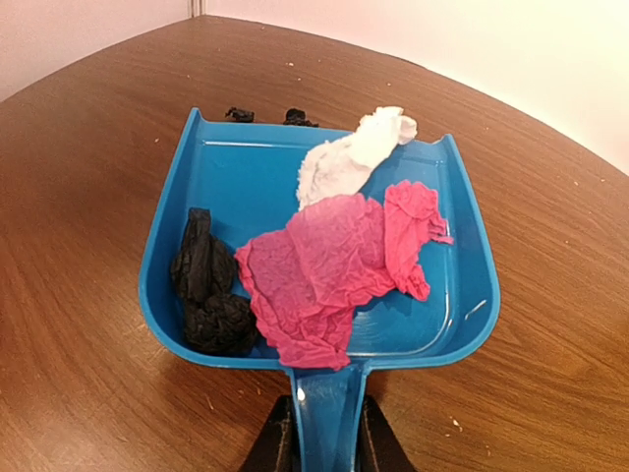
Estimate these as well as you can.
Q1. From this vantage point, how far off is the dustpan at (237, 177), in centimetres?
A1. The camera is 13.3 cm from the dustpan at (237, 177).

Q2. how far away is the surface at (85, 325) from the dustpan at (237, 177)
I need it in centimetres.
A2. Approximately 13.1 cm.

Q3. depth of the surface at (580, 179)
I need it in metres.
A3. 0.340 m, roughly.

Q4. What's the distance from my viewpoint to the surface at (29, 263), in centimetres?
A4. Approximately 17.5 cm.

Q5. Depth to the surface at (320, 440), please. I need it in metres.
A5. Depth: 0.078 m.

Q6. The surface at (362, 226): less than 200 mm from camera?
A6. Yep

